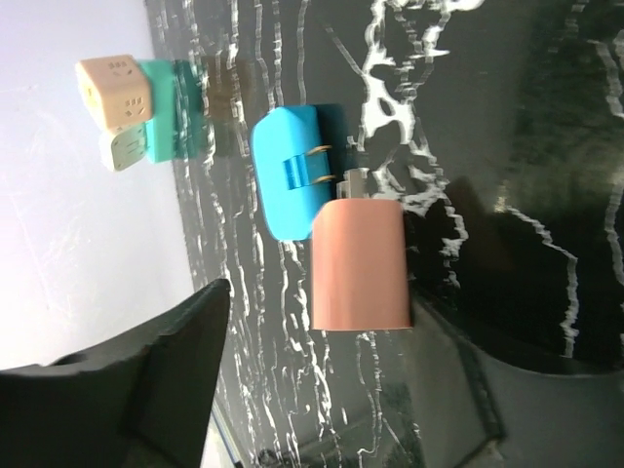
The plug near (115, 90) has a width of seven centimetres.
In this photo, of the bright-blue block near (287, 134) and the plug near (115, 90), the one closer to the camera is the bright-blue block.
